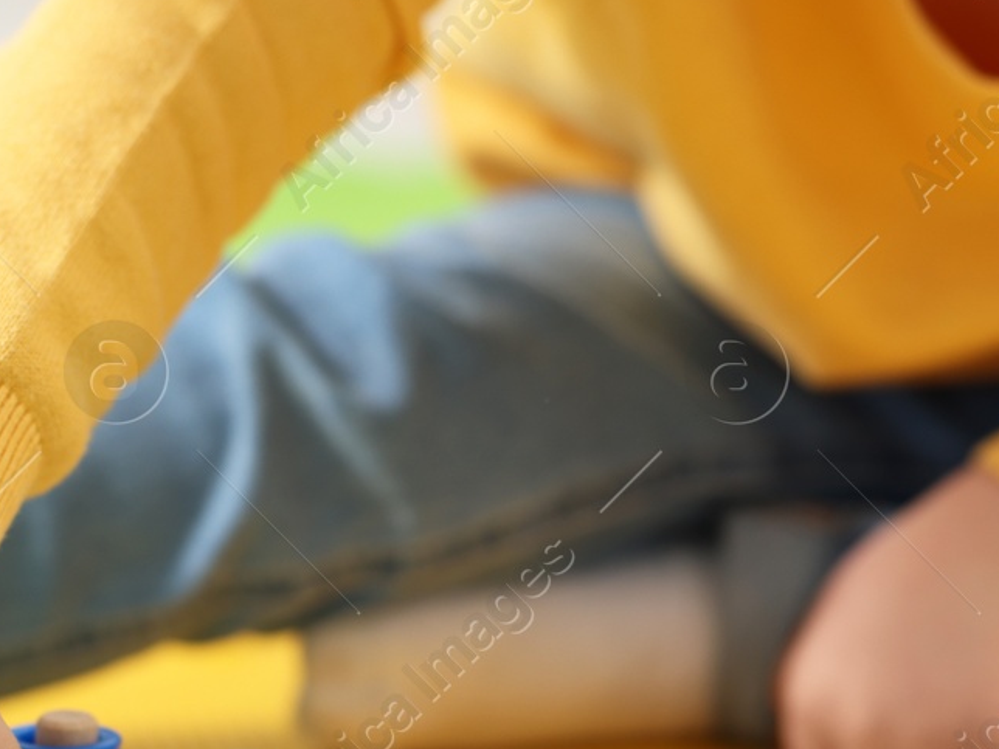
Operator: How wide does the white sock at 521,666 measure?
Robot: 4.8 centimeters
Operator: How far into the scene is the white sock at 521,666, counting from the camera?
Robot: 112.5 centimeters
